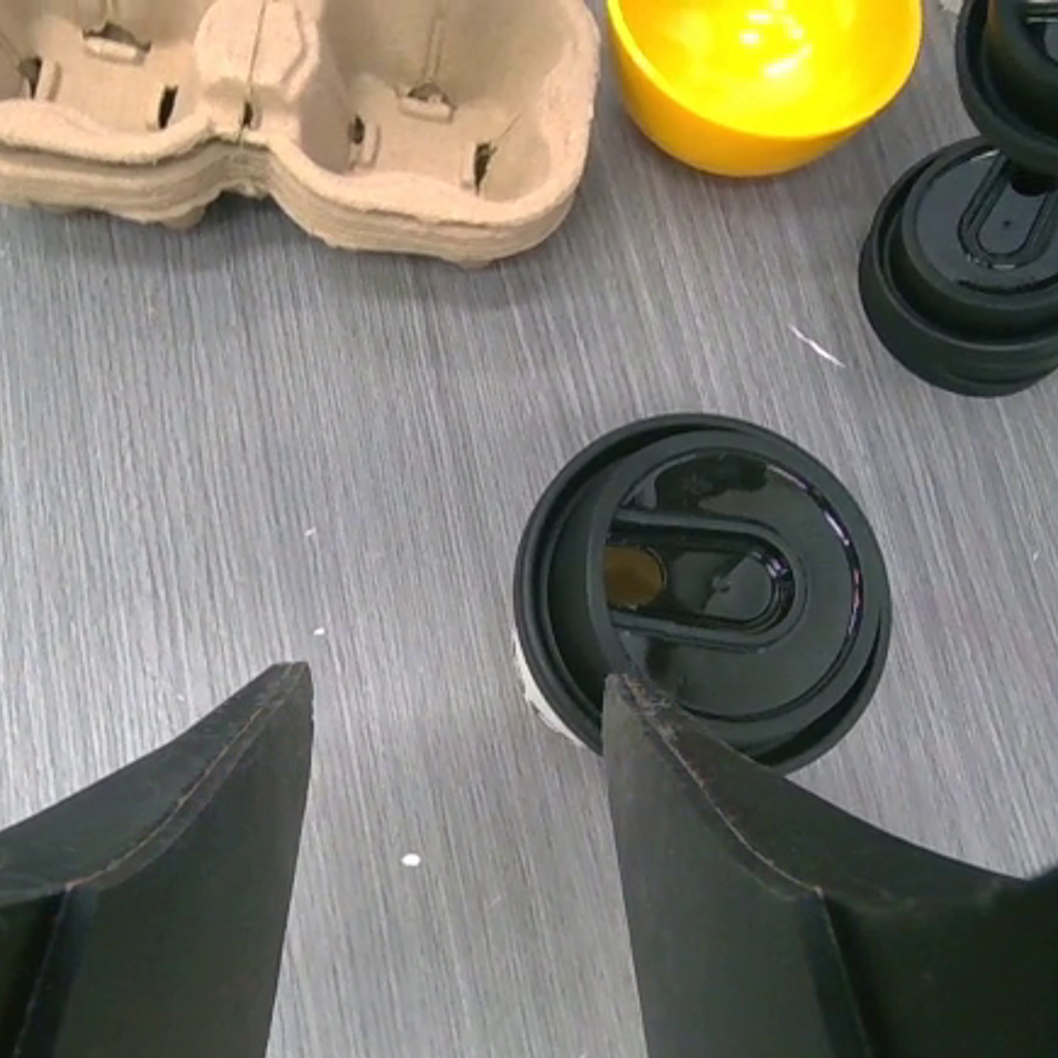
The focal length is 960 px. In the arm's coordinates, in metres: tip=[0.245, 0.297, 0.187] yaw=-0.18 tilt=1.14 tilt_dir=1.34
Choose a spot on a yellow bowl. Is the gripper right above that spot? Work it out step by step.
Yellow bowl: pixel (745, 86)
Spot straight below the gripper: (402, 770)
Error right in the picture ≈ 0.123 m
Error up in the picture ≈ 0.253 m
Picture right, in the arm's axes = (cos(yaw), sin(yaw)) = (cos(-0.18), sin(-0.18)) = (0.984, -0.179)
Picture up, in the arm's axes = (-sin(yaw), cos(yaw)) = (0.179, 0.984)
Move = error right × picture right + error up × picture up = 0.123 × (0.984, -0.179) + 0.253 × (0.179, 0.984) = (0.166, 0.227) m
Goal = tip + move = (0.245, 0.297) + (0.166, 0.227) = (0.411, 0.524) m
Length of the move = √(0.166² + 0.227²) = 0.281 m
Lined up (within 0.02 m)? 0.281 ≥ 0.02, so no
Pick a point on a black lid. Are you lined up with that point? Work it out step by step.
Black lid: pixel (696, 558)
Spot straight below the gripper: (402, 770)
Error right in the picture ≈ 0.059 m
Error up in the picture ≈ 0.038 m
Picture right, in the arm's axes = (cos(yaw), sin(yaw)) = (cos(-0.18), sin(-0.18)) = (0.984, -0.179)
Picture up, in the arm's axes = (-sin(yaw), cos(yaw)) = (0.179, 0.984)
Move = error right × picture right + error up × picture up = 0.059 × (0.984, -0.179) + 0.038 × (0.179, 0.984) = (0.065, 0.027) m
Goal = tip + move = (0.245, 0.297) + (0.065, 0.027) = (0.310, 0.324) m
Length of the move = √(0.065² + 0.027²) = 0.070 m
Lined up (within 0.02 m)? 0.070 ≥ 0.02, so no
